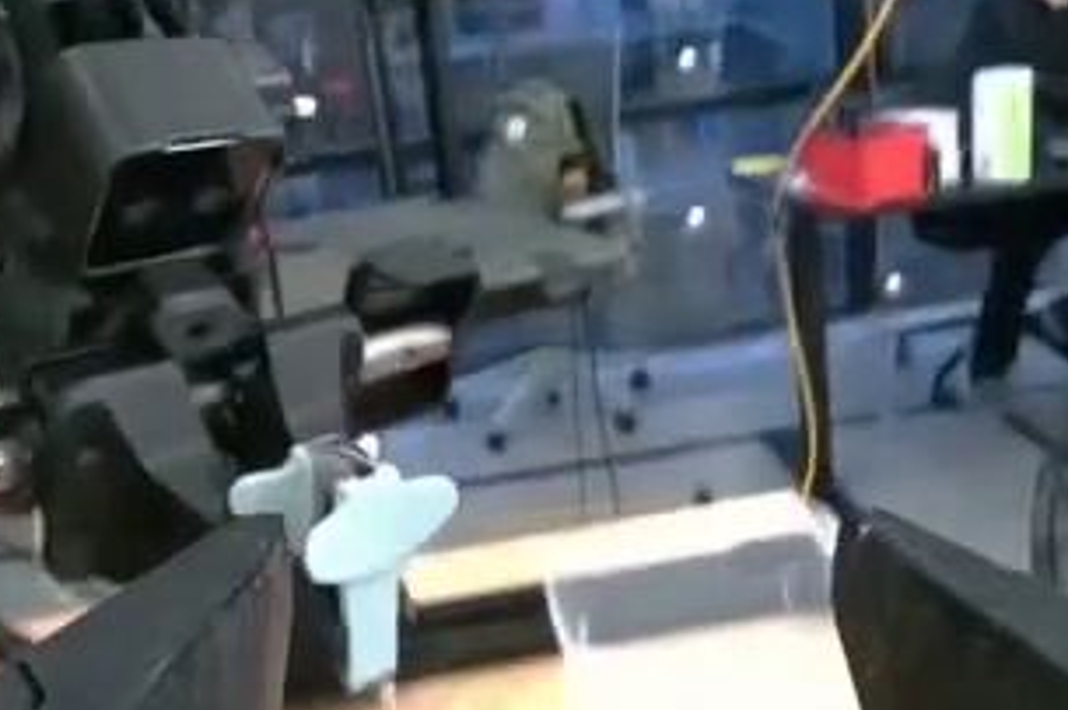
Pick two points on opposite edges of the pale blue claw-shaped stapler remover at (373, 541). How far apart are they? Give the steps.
Physical size: about 3.4 cm
Endpoints: (314, 579), (456, 490)
Size in the image = sqrt((456 - 314)^2 + (579 - 490)^2) = 168 px
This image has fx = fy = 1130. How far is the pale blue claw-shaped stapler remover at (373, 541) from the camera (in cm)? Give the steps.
Depth = focal length * physical size / size in the image = 1130 * 3.4 / 168 = 22.9 cm
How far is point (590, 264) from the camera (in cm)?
131.9
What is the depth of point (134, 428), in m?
0.247
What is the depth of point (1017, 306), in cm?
305.9
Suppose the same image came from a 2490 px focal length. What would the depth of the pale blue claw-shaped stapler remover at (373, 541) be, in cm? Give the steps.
Depth = focal length * physical size / size in the image = 2490 * 3.4 / 168 = 50.4 cm
